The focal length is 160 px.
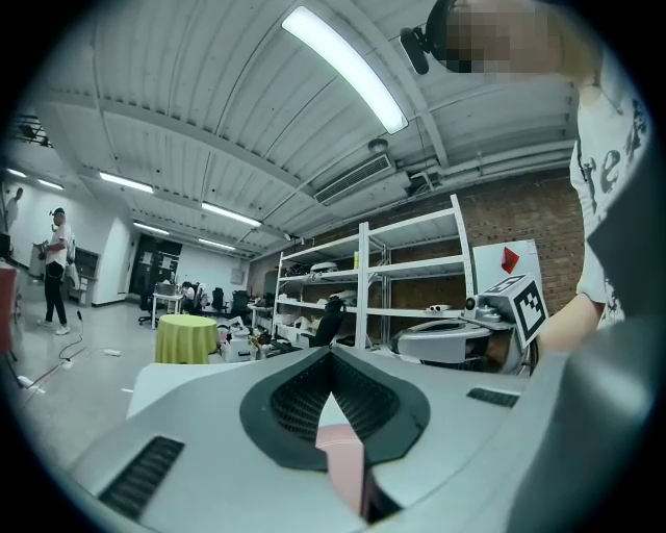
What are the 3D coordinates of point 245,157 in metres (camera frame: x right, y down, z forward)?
(-1.141, -1.419, 1.660)

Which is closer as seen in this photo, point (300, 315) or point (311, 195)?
point (311, 195)

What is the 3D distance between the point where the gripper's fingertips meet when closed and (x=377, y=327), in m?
2.189

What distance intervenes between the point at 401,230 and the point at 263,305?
159.53 inches

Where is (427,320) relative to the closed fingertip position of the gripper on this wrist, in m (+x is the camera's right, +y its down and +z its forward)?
(1.128, 0.596, 1.561)

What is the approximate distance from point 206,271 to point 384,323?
6.391 m

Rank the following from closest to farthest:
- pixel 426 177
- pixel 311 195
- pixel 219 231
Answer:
1. pixel 426 177
2. pixel 311 195
3. pixel 219 231

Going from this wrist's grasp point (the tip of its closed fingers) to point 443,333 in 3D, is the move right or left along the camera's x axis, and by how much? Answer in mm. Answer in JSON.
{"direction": "right", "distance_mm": 107}

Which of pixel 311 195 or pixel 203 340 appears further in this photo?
pixel 311 195

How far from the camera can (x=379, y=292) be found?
7.100ft

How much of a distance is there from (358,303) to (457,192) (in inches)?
76.55

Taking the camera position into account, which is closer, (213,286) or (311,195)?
(311,195)

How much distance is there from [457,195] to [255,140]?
8.848 ft

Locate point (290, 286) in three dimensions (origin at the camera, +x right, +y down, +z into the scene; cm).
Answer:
(-99.9, 49.6, 368.4)

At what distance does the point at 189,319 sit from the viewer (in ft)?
4.190

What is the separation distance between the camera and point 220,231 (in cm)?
445.6

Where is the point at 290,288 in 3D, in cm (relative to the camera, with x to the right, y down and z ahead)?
(-99.7, 54.5, 367.4)

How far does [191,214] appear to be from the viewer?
3328 millimetres

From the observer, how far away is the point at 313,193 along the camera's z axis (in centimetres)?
249.6

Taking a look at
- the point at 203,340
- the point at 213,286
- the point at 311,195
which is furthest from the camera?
the point at 213,286

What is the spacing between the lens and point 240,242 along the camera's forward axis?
16.840 ft

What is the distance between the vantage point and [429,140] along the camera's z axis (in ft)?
4.456

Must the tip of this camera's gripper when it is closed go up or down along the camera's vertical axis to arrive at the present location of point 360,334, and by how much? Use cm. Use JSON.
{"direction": "down", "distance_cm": 64.2}

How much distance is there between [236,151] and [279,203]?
134.3 centimetres

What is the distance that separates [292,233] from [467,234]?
4070mm

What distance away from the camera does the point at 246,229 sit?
169.08 inches

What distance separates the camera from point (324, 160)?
1.930 m
